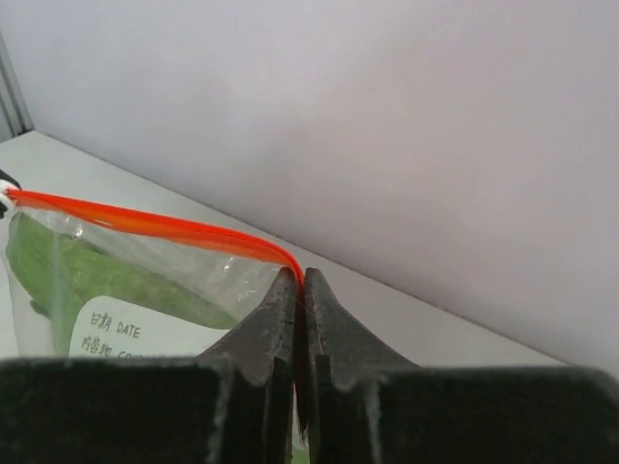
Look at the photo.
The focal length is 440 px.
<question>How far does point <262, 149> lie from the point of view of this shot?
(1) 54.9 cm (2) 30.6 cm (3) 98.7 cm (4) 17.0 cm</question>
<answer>(1)</answer>
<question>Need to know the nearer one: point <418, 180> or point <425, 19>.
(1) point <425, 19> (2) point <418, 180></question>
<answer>(1)</answer>
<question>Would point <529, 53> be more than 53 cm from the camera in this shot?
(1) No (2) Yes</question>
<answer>(1)</answer>
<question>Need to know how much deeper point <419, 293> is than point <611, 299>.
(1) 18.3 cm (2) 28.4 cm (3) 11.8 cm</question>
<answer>(3)</answer>
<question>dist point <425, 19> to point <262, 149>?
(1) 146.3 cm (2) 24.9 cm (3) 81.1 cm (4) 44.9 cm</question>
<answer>(2)</answer>
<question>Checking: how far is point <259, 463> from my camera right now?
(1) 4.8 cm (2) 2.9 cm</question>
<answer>(1)</answer>
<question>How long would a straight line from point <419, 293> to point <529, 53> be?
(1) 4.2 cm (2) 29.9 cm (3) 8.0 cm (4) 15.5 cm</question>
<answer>(2)</answer>
